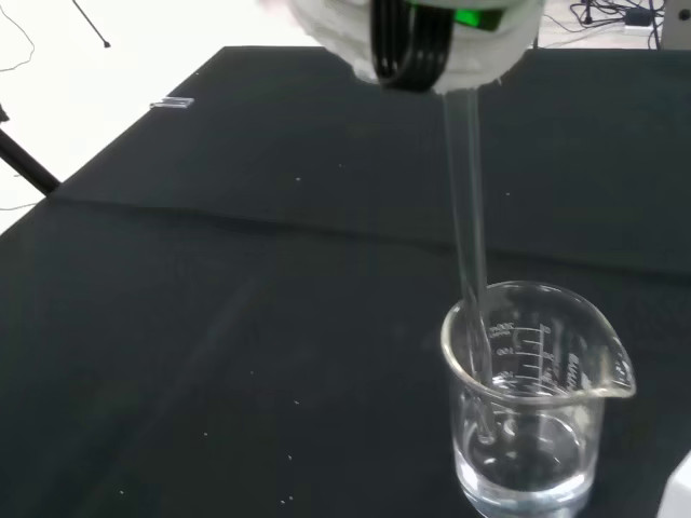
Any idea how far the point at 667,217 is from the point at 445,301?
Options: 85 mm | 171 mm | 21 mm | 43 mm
171 mm

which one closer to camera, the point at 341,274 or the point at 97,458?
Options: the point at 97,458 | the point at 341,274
the point at 97,458

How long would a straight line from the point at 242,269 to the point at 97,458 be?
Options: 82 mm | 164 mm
164 mm

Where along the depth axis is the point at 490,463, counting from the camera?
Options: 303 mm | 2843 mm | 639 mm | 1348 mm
303 mm

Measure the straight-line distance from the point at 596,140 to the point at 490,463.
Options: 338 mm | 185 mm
338 mm

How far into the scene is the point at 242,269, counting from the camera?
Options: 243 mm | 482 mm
482 mm

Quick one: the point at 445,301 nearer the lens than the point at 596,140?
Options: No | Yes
Yes

